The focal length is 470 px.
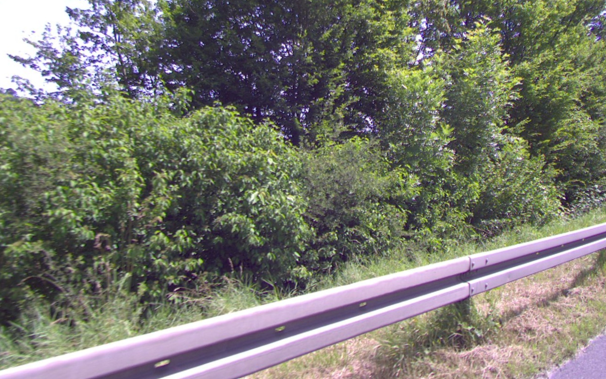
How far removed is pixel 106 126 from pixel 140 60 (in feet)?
18.7

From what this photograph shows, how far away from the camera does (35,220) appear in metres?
4.05

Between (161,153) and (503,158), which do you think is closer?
(161,153)

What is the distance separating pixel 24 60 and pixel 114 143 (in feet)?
24.4

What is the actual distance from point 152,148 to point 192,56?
4831 millimetres

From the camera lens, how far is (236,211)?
546 cm

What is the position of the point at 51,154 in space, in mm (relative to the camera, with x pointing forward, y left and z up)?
(4135, 2265, 303)

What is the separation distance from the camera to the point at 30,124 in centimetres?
468

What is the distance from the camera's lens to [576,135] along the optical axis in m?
14.6

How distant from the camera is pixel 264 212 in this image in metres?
5.53

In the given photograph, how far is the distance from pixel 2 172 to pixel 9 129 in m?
0.42

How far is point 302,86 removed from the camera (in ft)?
27.4

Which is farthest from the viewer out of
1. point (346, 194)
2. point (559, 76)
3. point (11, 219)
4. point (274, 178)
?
point (559, 76)

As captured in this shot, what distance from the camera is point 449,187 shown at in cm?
956

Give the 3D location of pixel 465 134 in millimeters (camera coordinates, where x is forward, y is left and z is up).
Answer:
(10158, -3502, 1148)

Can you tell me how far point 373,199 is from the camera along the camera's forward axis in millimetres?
7712

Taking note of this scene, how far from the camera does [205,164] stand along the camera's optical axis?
5.02m

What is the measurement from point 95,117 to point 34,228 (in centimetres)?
108

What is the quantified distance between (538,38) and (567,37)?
862mm

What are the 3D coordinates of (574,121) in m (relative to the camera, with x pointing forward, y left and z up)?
(14.32, -8.17, 1.98)

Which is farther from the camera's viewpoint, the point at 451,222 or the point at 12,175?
the point at 451,222

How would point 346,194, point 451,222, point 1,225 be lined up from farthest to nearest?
point 451,222 > point 346,194 > point 1,225

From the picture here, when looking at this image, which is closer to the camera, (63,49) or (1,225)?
(1,225)
